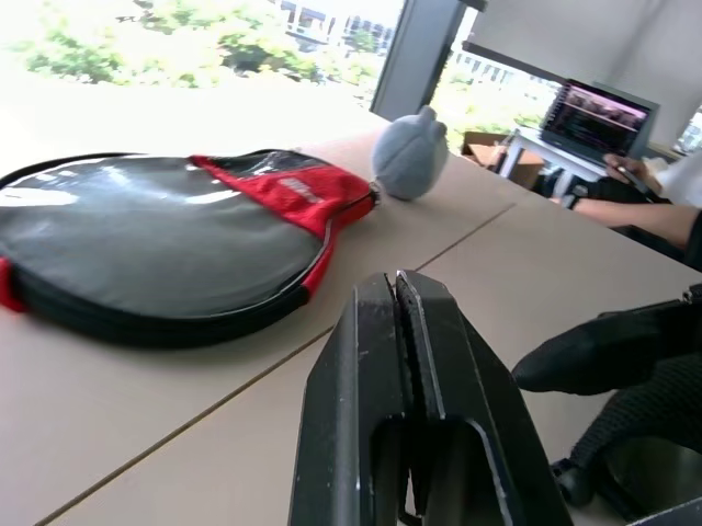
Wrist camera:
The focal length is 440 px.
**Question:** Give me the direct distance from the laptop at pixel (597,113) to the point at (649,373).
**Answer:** around 112.8cm

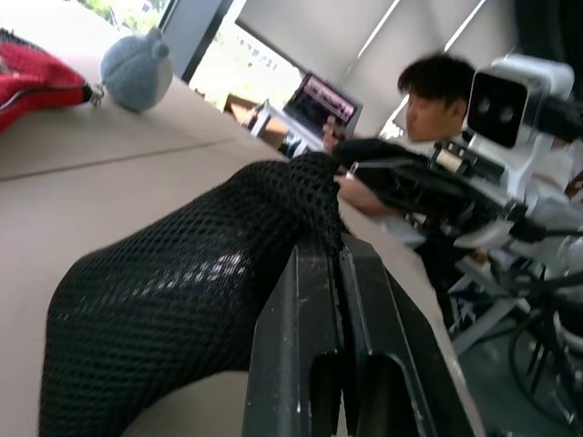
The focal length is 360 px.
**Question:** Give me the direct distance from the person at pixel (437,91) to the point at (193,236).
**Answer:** around 96.8cm

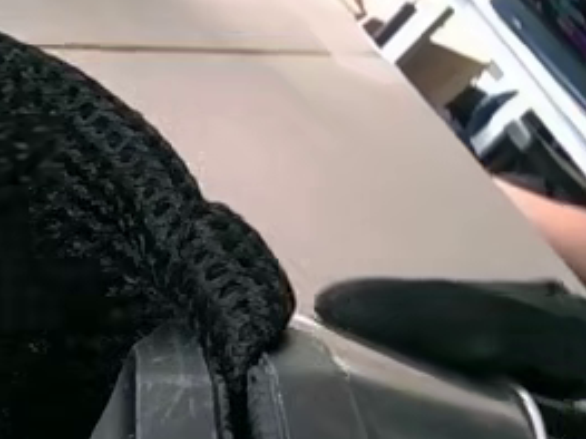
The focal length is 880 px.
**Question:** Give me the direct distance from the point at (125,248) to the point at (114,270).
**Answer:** around 0.3cm

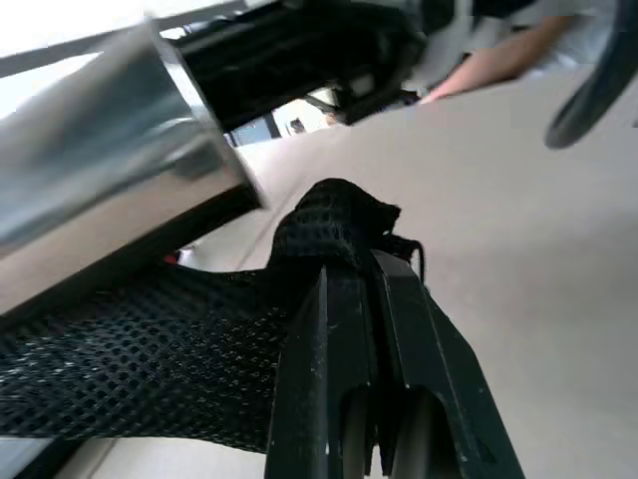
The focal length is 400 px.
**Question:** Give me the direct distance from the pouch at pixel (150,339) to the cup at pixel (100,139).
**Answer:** around 4.8cm

